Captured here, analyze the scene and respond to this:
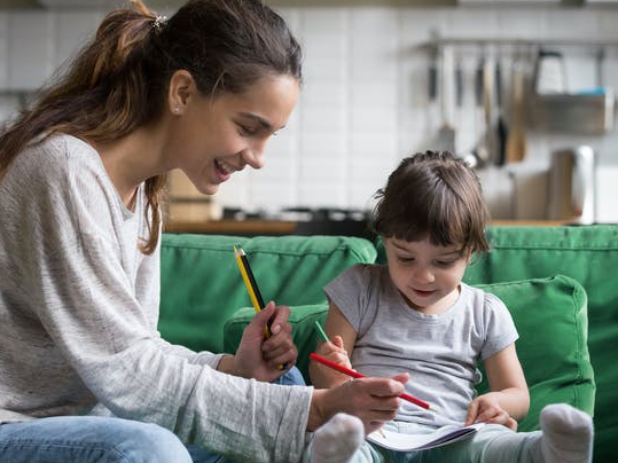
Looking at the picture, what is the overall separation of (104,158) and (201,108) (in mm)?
162

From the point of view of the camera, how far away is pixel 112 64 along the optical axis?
1592 millimetres

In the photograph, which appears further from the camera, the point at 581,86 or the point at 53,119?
the point at 581,86

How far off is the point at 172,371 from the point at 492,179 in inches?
140

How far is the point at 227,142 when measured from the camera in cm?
152

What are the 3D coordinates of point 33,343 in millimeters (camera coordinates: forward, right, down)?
(1460, -395, 160)

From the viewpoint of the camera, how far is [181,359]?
139 cm

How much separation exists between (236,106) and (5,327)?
463 millimetres

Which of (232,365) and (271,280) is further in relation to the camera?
(271,280)

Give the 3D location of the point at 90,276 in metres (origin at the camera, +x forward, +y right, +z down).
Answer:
(1.37, -0.29, 0.06)

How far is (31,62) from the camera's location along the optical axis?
4.99 m

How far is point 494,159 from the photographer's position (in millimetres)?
4712

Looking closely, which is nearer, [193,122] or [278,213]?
[193,122]

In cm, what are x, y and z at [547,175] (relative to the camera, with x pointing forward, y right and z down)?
(471, 109, -25)

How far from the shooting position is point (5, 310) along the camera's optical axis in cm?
145

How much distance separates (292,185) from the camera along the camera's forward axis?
4.85 meters

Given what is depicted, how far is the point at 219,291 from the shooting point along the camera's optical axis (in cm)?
210

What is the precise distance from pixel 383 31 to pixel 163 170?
11.2ft

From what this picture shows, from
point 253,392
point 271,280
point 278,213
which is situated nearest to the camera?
point 253,392

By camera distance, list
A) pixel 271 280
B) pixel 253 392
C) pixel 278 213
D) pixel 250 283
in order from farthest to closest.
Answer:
pixel 278 213, pixel 271 280, pixel 250 283, pixel 253 392

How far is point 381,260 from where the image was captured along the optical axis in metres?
2.17

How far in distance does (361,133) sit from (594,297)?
115 inches

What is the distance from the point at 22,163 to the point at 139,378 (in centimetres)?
35
